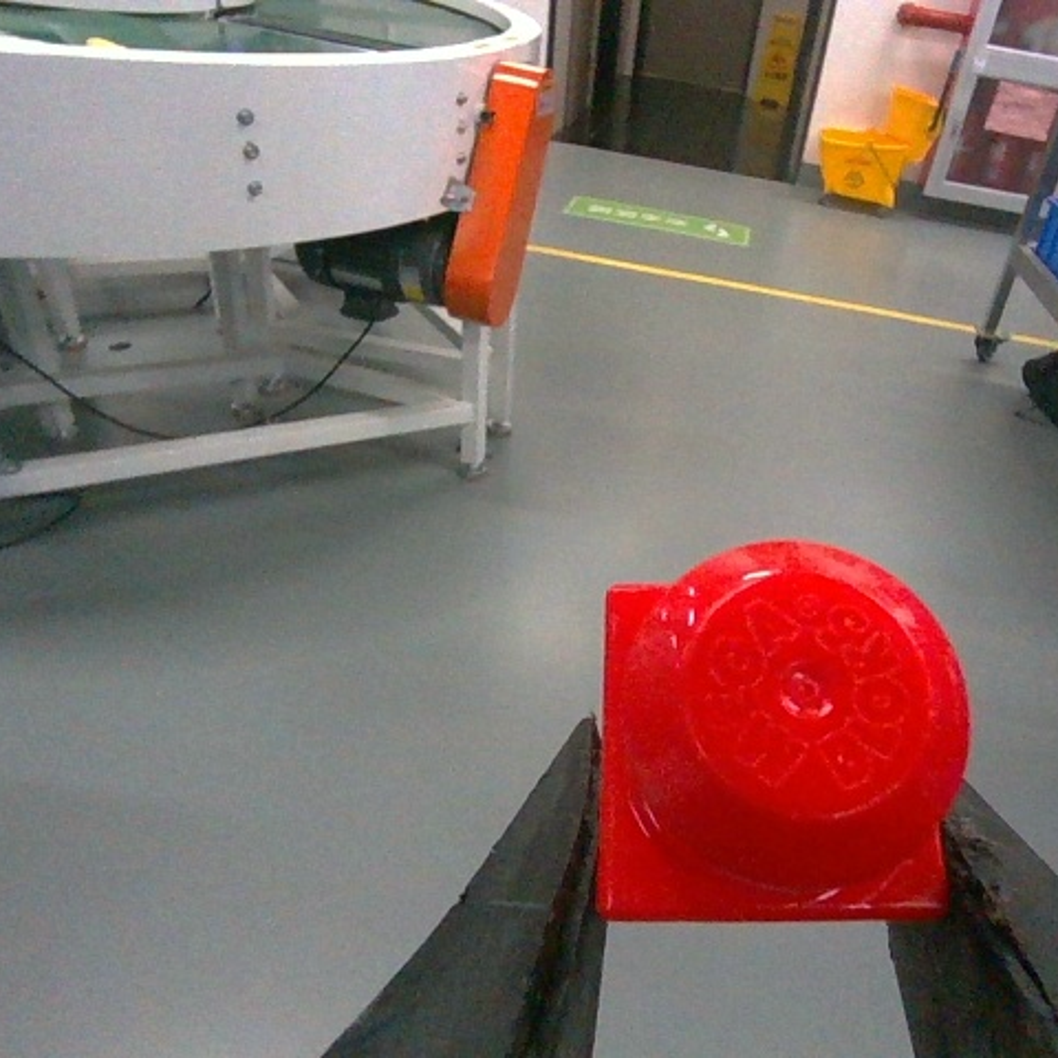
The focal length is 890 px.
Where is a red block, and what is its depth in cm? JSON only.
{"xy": [785, 743], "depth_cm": 6.8}
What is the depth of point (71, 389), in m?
1.70
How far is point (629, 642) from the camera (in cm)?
8.6
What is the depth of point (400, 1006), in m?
0.06
